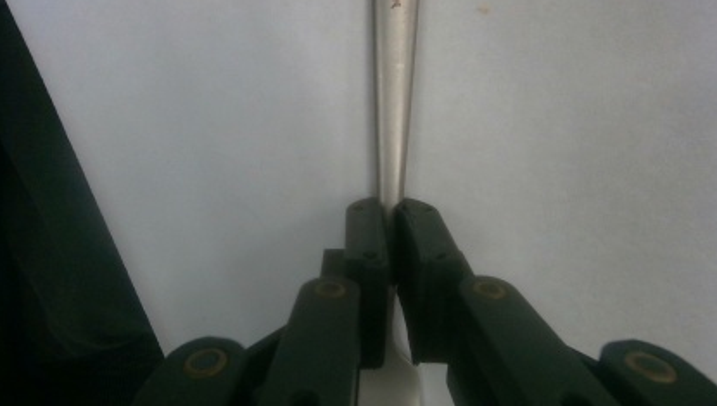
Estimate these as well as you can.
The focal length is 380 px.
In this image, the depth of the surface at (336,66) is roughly 4.1 in.
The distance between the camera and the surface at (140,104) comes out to 4.2 in.
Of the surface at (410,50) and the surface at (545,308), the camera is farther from the surface at (545,308).
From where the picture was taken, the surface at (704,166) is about 4.2 in away.
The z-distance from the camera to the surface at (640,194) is 4.3 in.
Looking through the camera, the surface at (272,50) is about 4.0 in away.
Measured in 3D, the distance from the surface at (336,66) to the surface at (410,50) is 0.8 in.
